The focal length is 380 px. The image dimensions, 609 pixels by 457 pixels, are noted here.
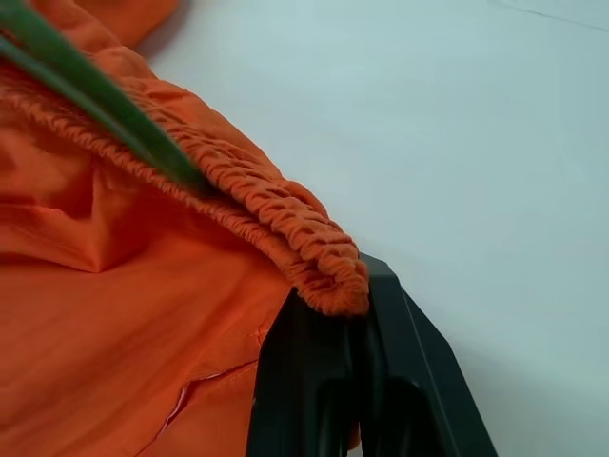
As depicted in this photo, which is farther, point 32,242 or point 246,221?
point 32,242

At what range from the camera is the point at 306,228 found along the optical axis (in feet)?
0.214

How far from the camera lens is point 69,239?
10.6cm

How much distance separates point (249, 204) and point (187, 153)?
0.66 inches

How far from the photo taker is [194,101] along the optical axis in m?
0.093

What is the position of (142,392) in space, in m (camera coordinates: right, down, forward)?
(-0.041, 0.043, 0.097)

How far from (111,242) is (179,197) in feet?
0.142

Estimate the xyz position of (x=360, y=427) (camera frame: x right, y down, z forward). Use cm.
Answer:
(1.0, 3.4, 6.3)

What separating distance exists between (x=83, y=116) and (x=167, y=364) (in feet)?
0.207

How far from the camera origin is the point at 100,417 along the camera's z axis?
3.78 inches

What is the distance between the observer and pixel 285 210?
0.067 metres

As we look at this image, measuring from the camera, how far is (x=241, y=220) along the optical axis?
7.0cm

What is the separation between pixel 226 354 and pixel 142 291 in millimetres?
29

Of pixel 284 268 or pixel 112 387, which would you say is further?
pixel 112 387

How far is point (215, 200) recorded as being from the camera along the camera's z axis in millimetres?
73

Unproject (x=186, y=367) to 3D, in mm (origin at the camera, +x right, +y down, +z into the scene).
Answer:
(-29, 37, 97)

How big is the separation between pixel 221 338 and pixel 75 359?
38 mm

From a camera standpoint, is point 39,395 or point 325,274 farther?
point 39,395

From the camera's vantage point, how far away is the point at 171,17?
9.70 inches

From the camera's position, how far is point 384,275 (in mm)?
69

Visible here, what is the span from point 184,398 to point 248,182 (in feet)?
0.198
